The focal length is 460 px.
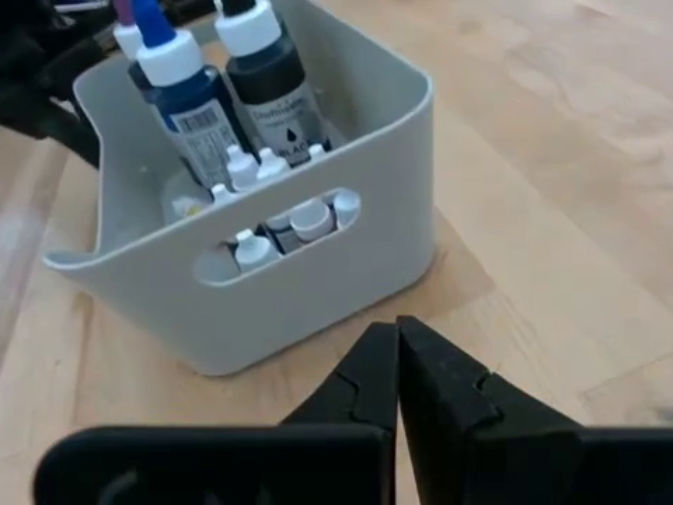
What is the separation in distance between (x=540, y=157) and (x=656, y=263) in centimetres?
8.4

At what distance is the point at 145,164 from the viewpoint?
0.294 metres

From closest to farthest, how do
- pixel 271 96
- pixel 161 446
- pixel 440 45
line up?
pixel 161 446 < pixel 271 96 < pixel 440 45

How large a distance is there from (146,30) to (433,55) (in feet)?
0.730

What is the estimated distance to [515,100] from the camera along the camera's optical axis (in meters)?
0.279

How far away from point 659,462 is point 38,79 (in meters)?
0.330

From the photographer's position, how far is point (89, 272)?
0.137 metres

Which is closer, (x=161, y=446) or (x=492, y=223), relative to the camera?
(x=161, y=446)

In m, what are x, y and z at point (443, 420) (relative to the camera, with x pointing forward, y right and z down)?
(0.065, 0.015, 0.024)

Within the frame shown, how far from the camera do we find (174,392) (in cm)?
19.8

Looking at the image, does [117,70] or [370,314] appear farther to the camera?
[117,70]

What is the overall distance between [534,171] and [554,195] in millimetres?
21

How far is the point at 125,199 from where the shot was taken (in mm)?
231

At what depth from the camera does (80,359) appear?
0.226 meters

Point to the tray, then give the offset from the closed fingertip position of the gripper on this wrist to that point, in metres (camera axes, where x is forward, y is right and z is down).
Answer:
(362, 239), offset (0.061, -0.004, -0.024)

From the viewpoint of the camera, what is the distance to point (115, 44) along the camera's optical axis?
0.949 feet

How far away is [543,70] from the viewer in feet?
0.966

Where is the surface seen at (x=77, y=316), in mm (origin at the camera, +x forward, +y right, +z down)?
(251, -141, 35)
